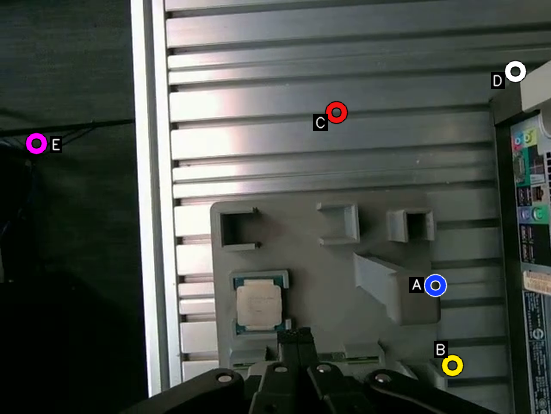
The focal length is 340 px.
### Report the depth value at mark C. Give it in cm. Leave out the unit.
35.3

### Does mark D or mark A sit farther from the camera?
mark D

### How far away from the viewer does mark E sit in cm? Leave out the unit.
114.1

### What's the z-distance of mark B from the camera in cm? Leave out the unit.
34.1

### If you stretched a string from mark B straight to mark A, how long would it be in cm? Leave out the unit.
19.7

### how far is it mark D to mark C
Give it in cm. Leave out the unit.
18.8

